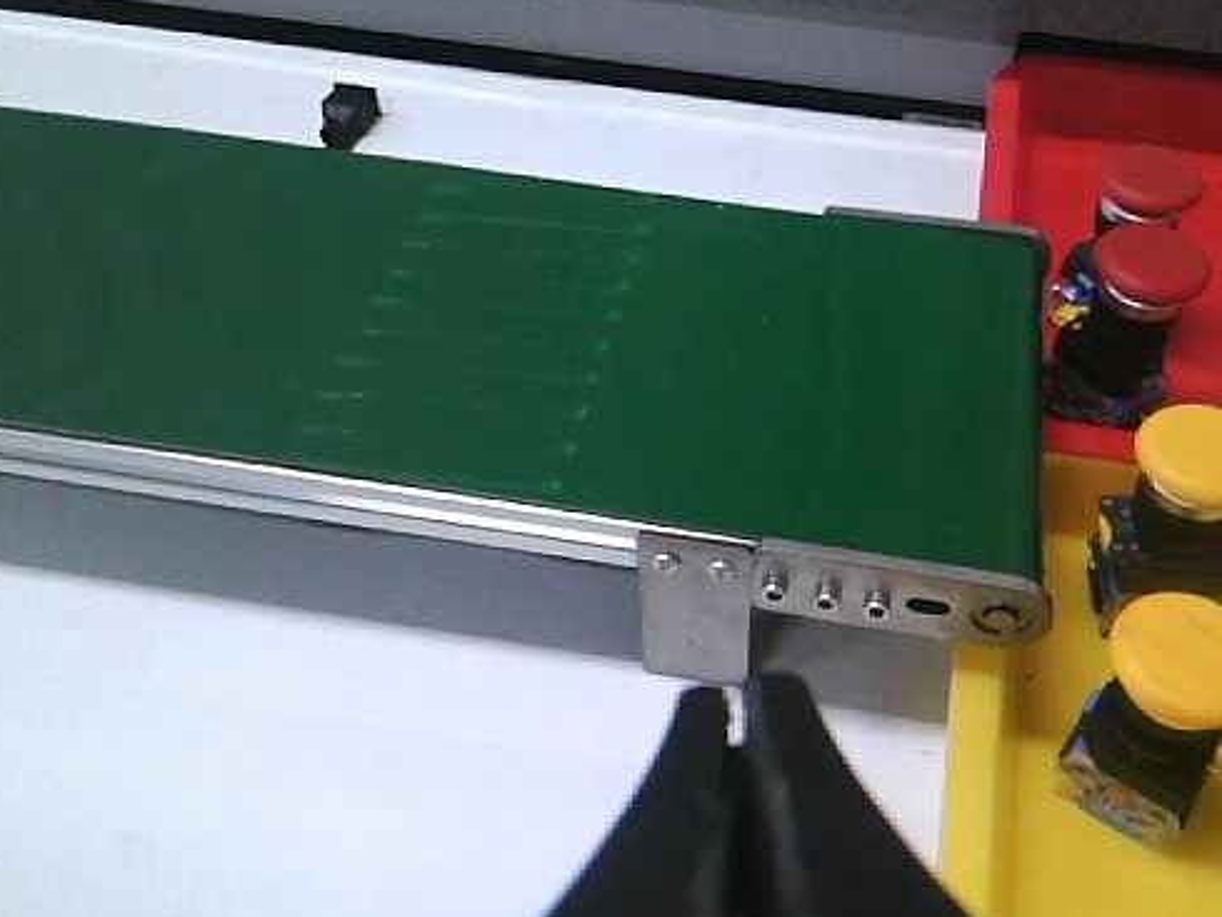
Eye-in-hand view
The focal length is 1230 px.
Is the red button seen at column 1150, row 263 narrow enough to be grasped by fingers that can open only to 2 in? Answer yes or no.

Yes.

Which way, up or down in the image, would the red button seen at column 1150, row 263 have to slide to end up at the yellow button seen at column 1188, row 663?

Down.

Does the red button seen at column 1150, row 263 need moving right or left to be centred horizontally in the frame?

Left.

